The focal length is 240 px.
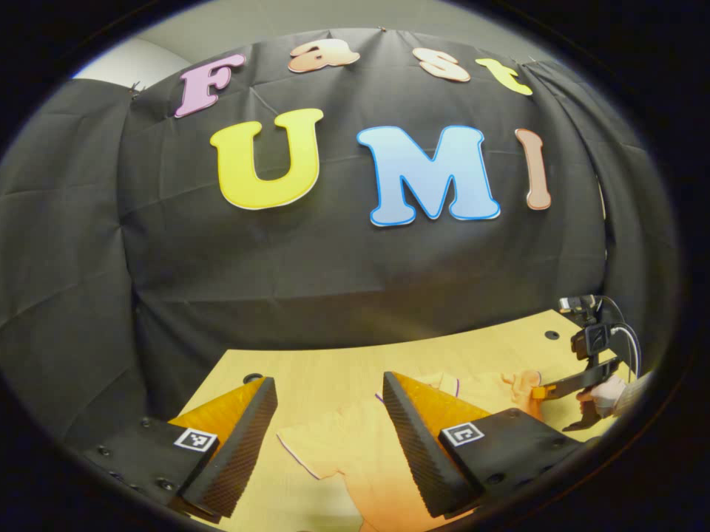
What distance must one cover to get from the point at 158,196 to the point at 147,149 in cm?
24.6

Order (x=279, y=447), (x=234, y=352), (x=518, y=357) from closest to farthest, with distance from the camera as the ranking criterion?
(x=279, y=447) → (x=518, y=357) → (x=234, y=352)

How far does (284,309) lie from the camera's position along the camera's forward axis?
2.122ft

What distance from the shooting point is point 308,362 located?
1.917ft

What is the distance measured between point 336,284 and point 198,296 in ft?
1.424

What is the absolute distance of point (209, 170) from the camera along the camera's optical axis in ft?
1.818

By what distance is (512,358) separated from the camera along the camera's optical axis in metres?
0.489

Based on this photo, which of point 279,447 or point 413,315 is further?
point 413,315

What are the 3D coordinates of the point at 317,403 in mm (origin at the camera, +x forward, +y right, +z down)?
(426, -71, 336)

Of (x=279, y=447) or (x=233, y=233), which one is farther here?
(x=233, y=233)

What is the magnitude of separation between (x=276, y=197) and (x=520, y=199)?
0.735 metres

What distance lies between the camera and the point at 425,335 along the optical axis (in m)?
0.703

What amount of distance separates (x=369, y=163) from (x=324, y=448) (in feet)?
2.499

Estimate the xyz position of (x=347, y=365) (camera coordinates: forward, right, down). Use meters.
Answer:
(0.569, -0.014, 0.295)

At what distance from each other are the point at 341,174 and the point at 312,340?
1.814 feet

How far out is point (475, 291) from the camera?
66.3 centimetres

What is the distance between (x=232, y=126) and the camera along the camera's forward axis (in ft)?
1.742

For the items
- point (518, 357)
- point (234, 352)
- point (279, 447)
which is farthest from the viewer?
point (234, 352)

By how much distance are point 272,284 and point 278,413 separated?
1.284 feet

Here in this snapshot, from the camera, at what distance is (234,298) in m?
0.625

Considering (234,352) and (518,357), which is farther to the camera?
(234,352)

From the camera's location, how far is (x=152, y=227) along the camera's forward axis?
549mm

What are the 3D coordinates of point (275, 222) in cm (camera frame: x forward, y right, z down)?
(60.3, -21.2, -13.5)
